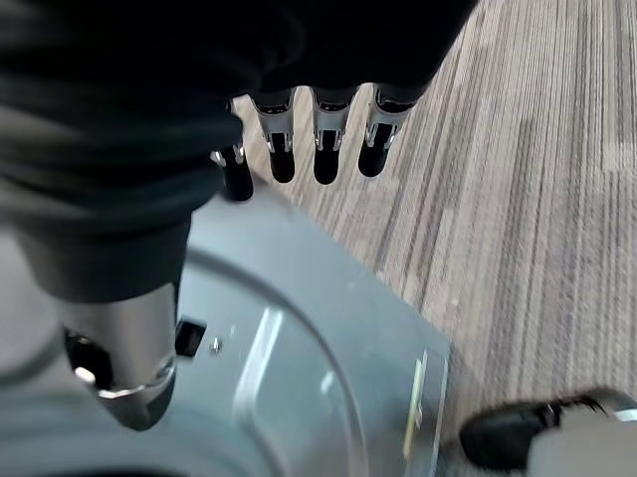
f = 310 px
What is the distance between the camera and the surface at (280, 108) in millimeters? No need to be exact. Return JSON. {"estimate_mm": 139}
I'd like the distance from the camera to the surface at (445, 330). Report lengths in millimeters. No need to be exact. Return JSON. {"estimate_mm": 475}
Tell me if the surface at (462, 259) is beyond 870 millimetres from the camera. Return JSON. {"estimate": false}
